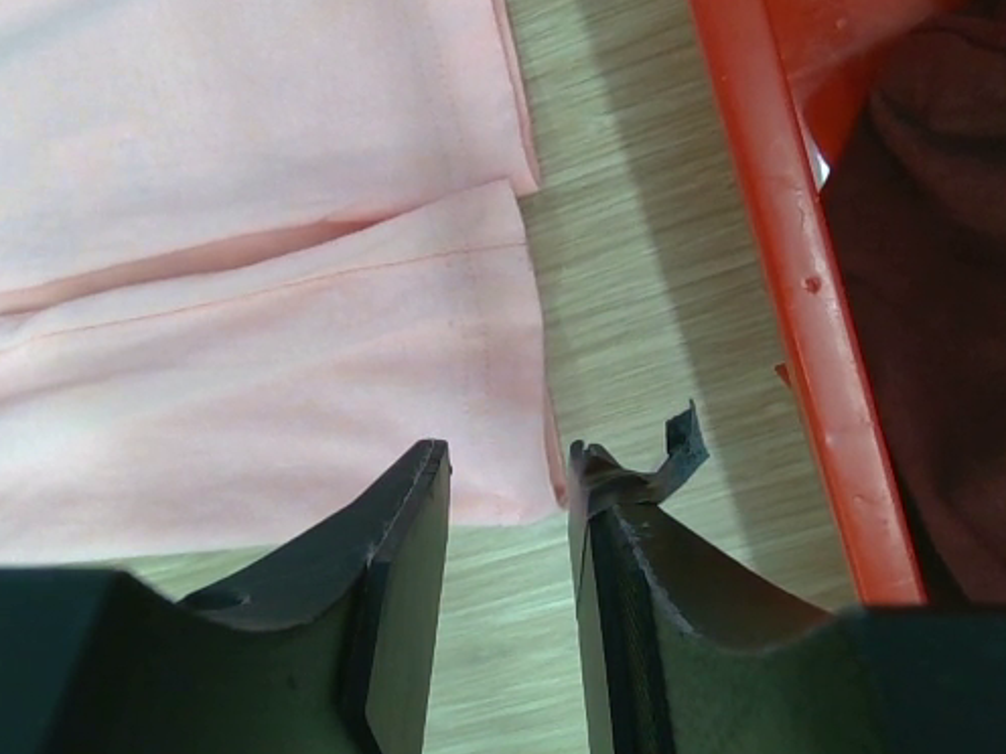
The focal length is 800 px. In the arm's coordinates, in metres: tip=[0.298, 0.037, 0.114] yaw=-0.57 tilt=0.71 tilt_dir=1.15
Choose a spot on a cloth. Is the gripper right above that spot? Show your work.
Cloth: pixel (996, 189)
Where the gripper would land: (551, 368)
Offset right in the picture ~ 0.104 m
Offset up in the picture ~ 0.053 m
Picture right, in the arm's axes = (cos(yaw), sin(yaw)) = (cos(-0.57), sin(-0.57)) = (0.842, -0.540)
Picture up, in the arm's axes = (-sin(yaw), cos(yaw)) = (0.540, 0.842)
Move = offset right * picture right + offset up * picture up = 0.104 * (0.842, -0.540) + 0.053 * (0.540, 0.842) = (0.116, -0.012) m
Goal = tip + move = (0.298, 0.037) + (0.116, -0.012) = (0.414, 0.025) m
Distance to move = sqrt(0.116**2 + (-0.012)**2) = 0.117 m
Lined up (within 0.02 m)? 0.117 >= 0.02, so no
